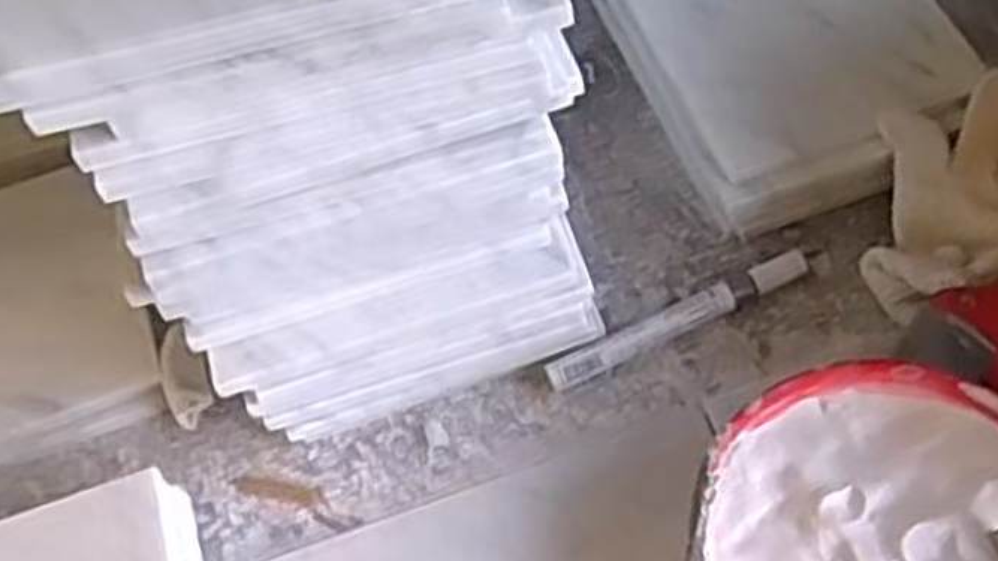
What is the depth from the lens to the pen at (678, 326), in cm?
58.9
